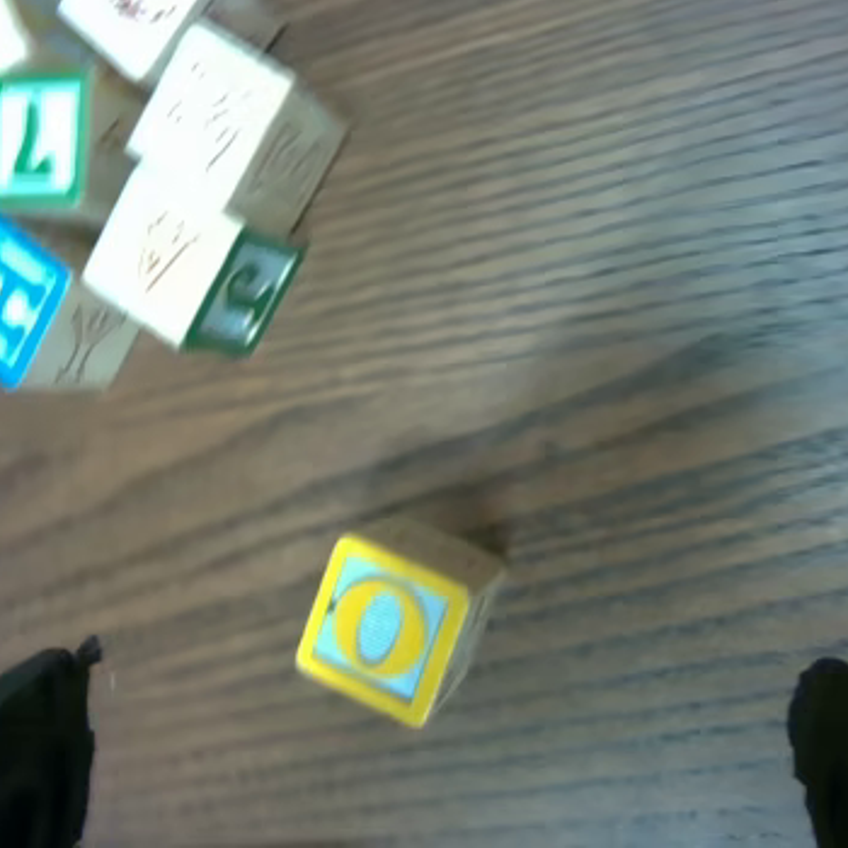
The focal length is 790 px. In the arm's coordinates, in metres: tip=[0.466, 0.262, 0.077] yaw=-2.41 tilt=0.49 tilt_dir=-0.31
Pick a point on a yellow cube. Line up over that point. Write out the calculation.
Yellow cube: at (410, 582)
Spot straight below the gripper: (557, 562)
Error right in the image ~ -0.024 m
Error up in the image ~ 0.002 m
Image right, in the arm's axes = (cos(yaw), sin(yaw)) = (cos(-2.41), sin(-2.41)) = (-0.744, -0.668)
Image up, in the arm's axes = (-sin(yaw), cos(yaw)) = (0.668, -0.744)
Move = error right * image right + error up * image up = -0.024 * (-0.744, -0.668) + 0.002 * (0.668, -0.744) = (0.019, 0.015) m
Goal = tip + move = (0.466, 0.262) + (0.019, 0.015) = (0.485, 0.277) m
Distance to move = sqrt(0.019**2 + 0.015**2) = 0.024 m
Lined up to begin with (within 0.02 m)? 0.024 >= 0.02, so no
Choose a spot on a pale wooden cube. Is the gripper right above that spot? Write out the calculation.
Pale wooden cube: at (238, 129)
Spot straight below the gripper: (557, 562)
Error right in the image ~ -0.063 m
Error up in the image ~ 0.091 m
Image right, in the arm's axes = (cos(yaw), sin(yaw)) = (cos(-2.41), sin(-2.41)) = (-0.744, -0.668)
Image up, in the arm's axes = (-sin(yaw), cos(yaw)) = (0.668, -0.744)
Move = error right * image right + error up * image up = -0.063 * (-0.744, -0.668) + 0.091 * (0.668, -0.744) = (0.108, -0.026) m
Goal = tip + move = (0.466, 0.262) + (0.108, -0.026) = (0.574, 0.236) m
Distance to move = sqrt(0.108**2 + (-0.026)**2) = 0.111 m
Lined up (within 0.02 m)? 0.111 >= 0.02, so no
